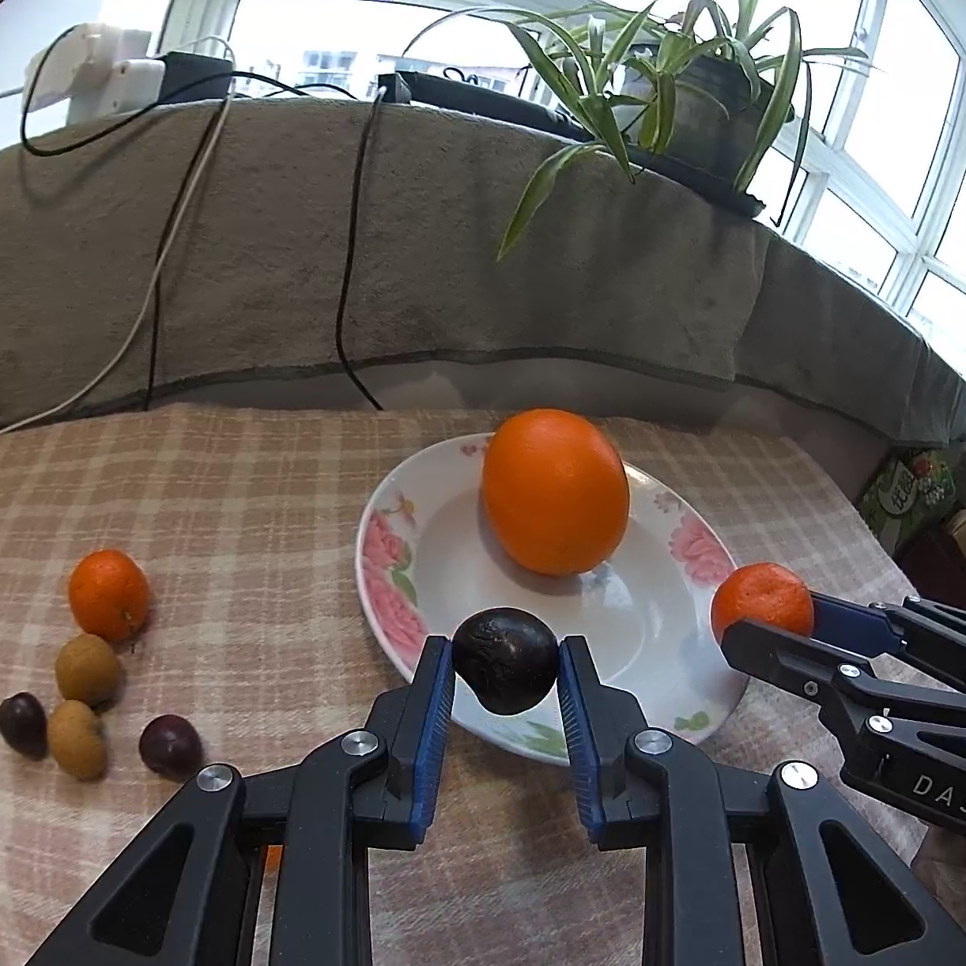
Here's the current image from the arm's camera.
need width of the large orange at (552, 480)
Approx. 2.5 inches
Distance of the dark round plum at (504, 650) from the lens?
Approx. 4.4 inches
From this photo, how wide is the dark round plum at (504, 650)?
Approx. 0.9 inches
